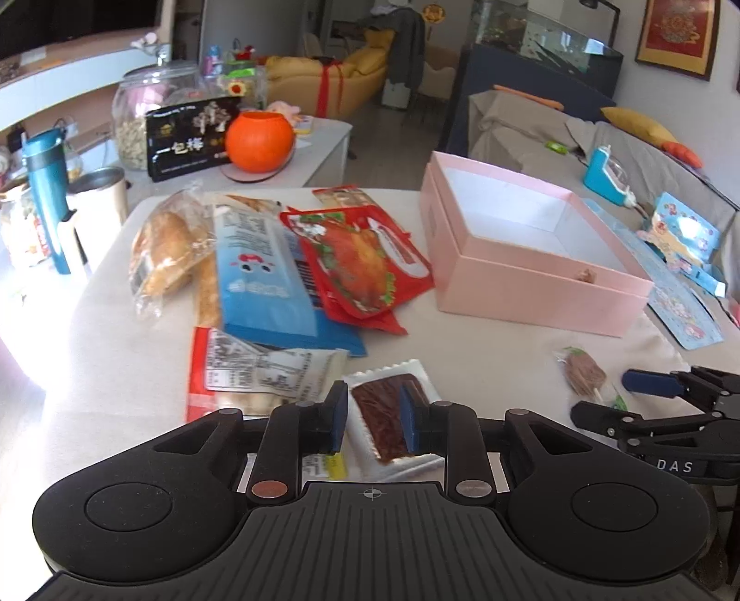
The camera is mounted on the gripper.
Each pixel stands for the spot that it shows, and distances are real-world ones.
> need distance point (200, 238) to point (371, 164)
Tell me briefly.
Estimated: 76.7 inches.
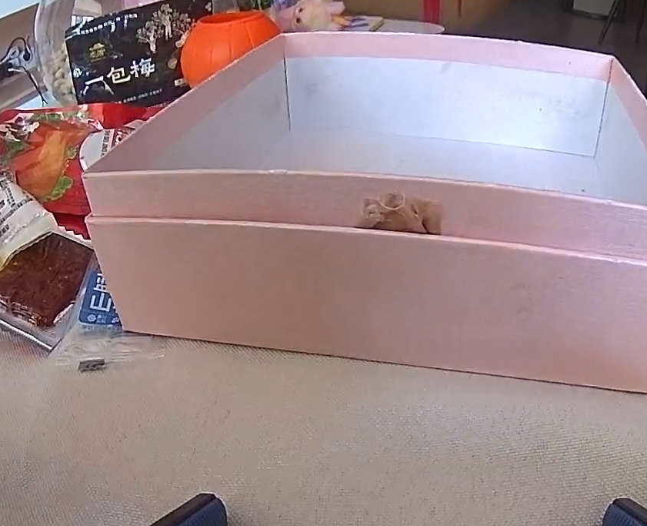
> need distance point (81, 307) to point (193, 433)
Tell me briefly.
Estimated: 3.3 inches.
